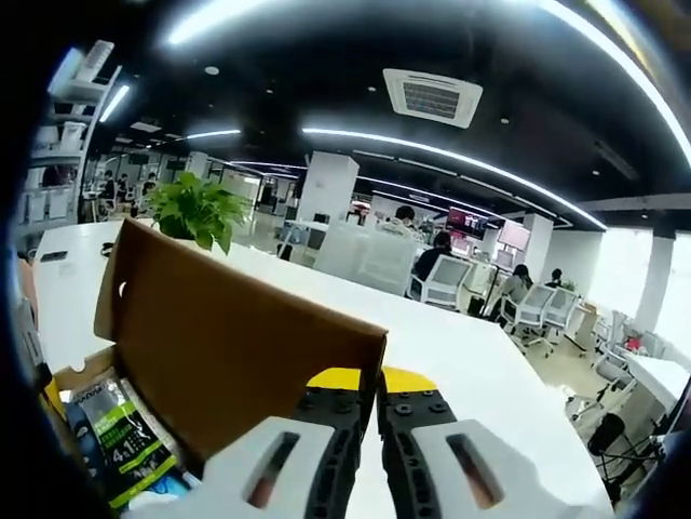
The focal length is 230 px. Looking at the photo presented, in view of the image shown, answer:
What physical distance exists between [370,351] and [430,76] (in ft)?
7.499

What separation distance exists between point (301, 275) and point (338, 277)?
21.2cm

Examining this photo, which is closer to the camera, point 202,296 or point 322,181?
point 202,296

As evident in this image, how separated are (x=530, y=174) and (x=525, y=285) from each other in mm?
2078

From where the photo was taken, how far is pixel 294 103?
104.67 inches

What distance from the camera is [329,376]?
88 mm

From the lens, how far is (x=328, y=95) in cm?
238.7

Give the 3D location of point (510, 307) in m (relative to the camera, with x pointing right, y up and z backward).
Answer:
(1.836, -0.552, -2.374)

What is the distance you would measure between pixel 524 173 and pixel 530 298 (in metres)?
2.261

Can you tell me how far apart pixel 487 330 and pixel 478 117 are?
8.332 feet

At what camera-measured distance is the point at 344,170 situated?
177.68 inches

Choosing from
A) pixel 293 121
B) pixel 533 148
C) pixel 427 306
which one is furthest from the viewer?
pixel 293 121

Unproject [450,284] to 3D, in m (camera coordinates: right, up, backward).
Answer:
(0.939, -0.230, -2.309)

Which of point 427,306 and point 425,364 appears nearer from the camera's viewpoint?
point 425,364

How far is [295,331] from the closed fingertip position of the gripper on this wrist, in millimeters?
54

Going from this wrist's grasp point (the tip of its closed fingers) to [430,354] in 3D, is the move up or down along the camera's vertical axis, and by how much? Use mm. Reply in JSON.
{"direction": "down", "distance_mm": 182}

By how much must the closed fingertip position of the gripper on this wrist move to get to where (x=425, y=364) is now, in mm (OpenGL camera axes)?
(138, -186, -361)

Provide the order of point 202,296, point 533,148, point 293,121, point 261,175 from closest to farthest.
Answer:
point 202,296 → point 533,148 → point 293,121 → point 261,175

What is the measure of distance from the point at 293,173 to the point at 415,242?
4417 millimetres

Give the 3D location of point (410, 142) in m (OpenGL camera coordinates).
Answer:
(0.800, 2.042, -3.381)

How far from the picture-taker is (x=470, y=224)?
3050 millimetres

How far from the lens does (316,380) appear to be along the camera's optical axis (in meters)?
0.085

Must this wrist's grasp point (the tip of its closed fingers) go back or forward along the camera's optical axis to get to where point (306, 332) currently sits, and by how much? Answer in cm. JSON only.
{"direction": "back", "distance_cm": 2.1}

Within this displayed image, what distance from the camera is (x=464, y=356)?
561 mm

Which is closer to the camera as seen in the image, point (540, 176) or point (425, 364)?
point (425, 364)

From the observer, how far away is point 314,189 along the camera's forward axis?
14.988ft

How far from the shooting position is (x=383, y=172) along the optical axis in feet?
15.452
